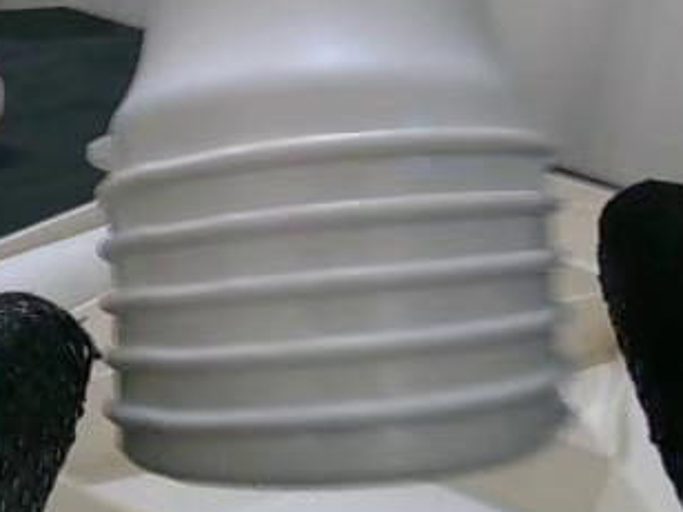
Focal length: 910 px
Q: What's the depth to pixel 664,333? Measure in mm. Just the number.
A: 89
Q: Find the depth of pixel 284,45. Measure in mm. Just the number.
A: 91
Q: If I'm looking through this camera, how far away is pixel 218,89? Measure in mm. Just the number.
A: 90
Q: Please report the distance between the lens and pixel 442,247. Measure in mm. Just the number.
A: 86
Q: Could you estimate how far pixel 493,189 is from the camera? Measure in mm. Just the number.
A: 90
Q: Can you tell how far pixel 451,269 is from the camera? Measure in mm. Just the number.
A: 85
